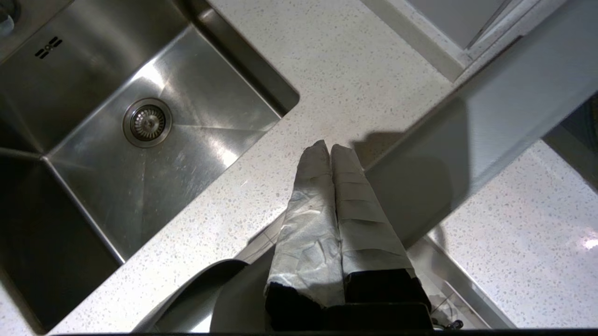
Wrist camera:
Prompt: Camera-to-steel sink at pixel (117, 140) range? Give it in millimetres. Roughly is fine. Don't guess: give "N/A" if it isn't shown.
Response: 672 mm

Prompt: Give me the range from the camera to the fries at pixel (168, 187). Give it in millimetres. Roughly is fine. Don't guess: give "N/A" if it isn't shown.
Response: N/A

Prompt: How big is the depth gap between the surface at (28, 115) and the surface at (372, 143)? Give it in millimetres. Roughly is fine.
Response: 190 mm

